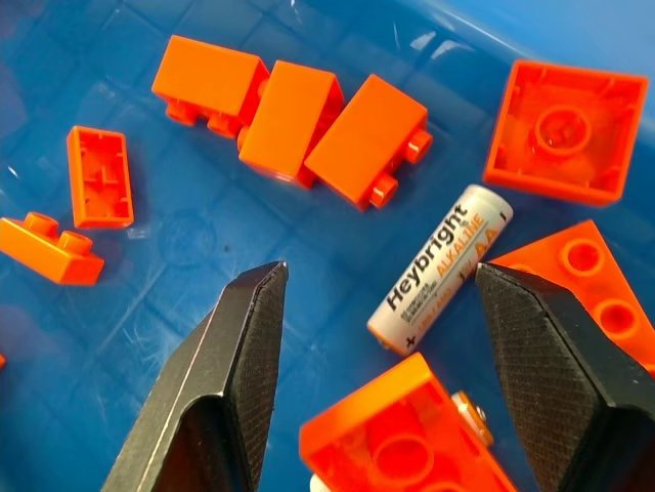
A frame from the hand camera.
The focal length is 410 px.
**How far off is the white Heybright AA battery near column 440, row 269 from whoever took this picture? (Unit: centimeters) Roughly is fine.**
12 cm

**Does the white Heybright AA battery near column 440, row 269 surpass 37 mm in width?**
nope

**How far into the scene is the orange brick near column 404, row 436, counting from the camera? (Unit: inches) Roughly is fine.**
4 in

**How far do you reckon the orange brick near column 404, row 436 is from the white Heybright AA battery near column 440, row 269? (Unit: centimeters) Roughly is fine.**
5 cm

